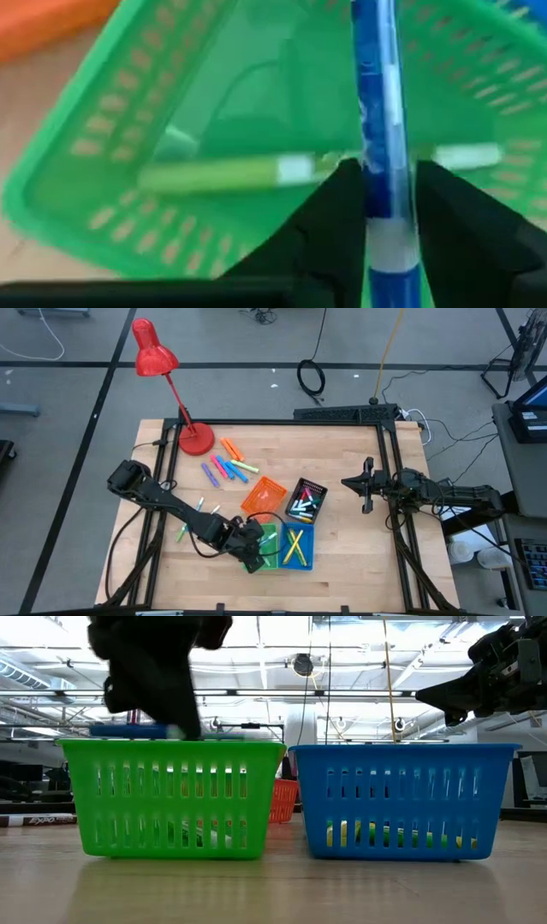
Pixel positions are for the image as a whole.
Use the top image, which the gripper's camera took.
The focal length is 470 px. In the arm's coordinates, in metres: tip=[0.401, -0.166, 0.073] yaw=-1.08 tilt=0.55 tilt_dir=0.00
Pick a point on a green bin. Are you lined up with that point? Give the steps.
Green bin: at (109, 126)
Going straight down, the gripper lands at: (384, 177)
Offset right in the picture: about -0.068 m
Offset up in the picture: about 0.013 m
Picture right, in the arm's axes = (cos(yaw), sin(yaw)) = (cos(-1.08), sin(-1.08)) = (0.471, -0.882)
Picture up, in the arm's axes = (-sin(yaw), cos(yaw)) = (0.882, 0.471)
Move = offset right * picture right + offset up * picture up = -0.068 * (0.471, -0.882) + 0.013 * (0.882, 0.471) = (-0.021, 0.066) m
Goal = tip + move = (0.401, -0.166) + (-0.021, 0.066) = (0.380, -0.100) m
Length of the move = sqrt((-0.021)^2 + 0.066^2) = 0.069 m
Lined up (within 0.02 m)? 0.069 >= 0.02, so no
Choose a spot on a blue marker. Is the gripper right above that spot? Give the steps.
Blue marker: at (375, 91)
Going straight down, the gripper lands at: (384, 177)
Offset right in the picture: about -0.008 m
Offset up in the picture: about 0.018 m
Picture right, in the arm's axes = (cos(yaw), sin(yaw)) = (cos(-1.08), sin(-1.08)) = (0.471, -0.882)
Picture up, in the arm's axes = (-sin(yaw), cos(yaw)) = (0.882, 0.471)
Move = offset right * picture right + offset up * picture up = -0.008 * (0.471, -0.882) + 0.018 * (0.882, 0.471) = (0.012, 0.016) m
Goal = tip + move = (0.401, -0.166) + (0.012, 0.016) = (0.413, -0.150) m
Length of the move = sqrt(0.012^2 + 0.016^2) = 0.02000 m
Lined up (within 0.02 m)? 0.02000 >= 0.02, so no
